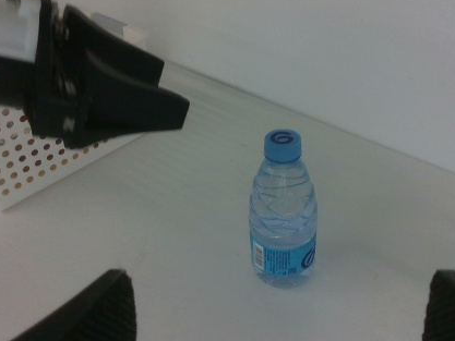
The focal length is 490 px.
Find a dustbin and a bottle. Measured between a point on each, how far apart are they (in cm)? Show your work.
Dustbin: pixel (16, 155), depth ≈ 56.0 cm
Bottle: pixel (285, 209), depth ≈ 43.7 cm
Offset across the image ≈ 30.0 cm
Depth offset = 56.0 − 43.7 = 12.3 cm
Straight-line distance = √(offset across the image² + depth offset²) = √(30.0² + 12.3²) = 32.4 cm
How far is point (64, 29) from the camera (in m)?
0.301
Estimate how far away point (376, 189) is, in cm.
61.2
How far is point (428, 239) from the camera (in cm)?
54.4
